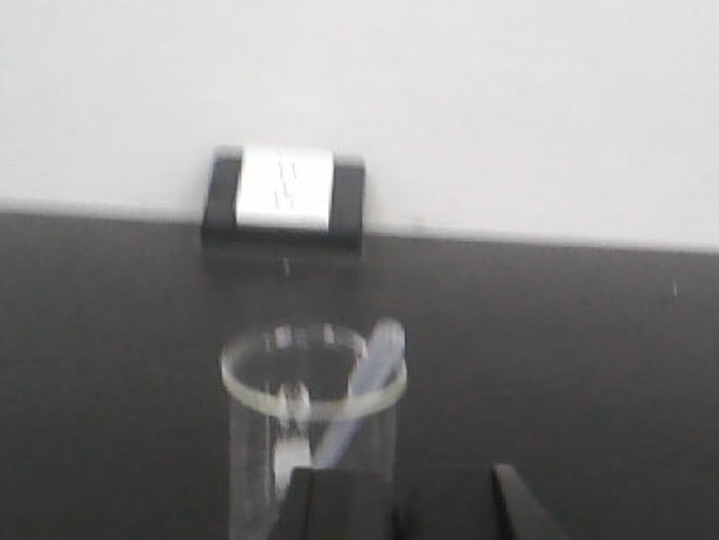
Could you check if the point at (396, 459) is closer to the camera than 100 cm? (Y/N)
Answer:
Y
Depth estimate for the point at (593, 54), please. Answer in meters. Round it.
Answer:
0.82 m
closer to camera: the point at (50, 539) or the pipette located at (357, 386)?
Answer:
The pipette located at (357, 386)
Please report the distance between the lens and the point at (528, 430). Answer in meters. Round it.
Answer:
0.52 m
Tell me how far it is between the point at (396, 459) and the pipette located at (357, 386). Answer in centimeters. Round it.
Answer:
16 cm
